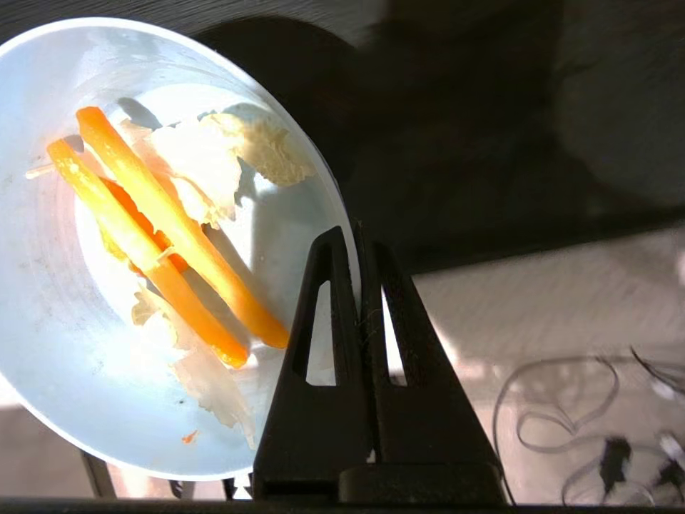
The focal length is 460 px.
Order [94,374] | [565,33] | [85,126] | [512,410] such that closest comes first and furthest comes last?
[85,126], [94,374], [565,33], [512,410]

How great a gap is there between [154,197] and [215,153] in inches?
0.89

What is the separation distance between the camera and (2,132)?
12.4 cm

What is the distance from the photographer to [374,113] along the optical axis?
21.0cm

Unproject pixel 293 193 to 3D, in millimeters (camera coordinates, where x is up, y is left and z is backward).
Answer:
(20, 15, -144)

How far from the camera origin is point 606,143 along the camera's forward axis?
208mm

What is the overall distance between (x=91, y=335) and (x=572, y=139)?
21.4 centimetres

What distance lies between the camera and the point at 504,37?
0.197 meters

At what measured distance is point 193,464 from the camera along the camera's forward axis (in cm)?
14.4

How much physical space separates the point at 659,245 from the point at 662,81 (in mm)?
69

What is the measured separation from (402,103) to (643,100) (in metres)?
0.101

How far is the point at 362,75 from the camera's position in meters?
0.206

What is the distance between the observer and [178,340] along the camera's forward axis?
157 mm

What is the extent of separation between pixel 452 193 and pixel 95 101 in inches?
5.98

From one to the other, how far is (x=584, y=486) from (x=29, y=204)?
1.457 m

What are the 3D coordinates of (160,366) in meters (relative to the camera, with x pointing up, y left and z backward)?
(-0.042, 0.069, -0.172)

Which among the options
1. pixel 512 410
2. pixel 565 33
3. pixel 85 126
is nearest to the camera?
pixel 85 126

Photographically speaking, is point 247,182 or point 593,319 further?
point 593,319

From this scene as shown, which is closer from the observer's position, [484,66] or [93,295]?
[93,295]

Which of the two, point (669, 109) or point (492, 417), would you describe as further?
point (492, 417)

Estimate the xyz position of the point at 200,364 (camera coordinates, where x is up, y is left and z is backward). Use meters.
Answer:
(-0.037, 0.049, -0.158)

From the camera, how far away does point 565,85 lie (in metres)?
0.202

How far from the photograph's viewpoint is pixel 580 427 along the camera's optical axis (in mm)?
1189
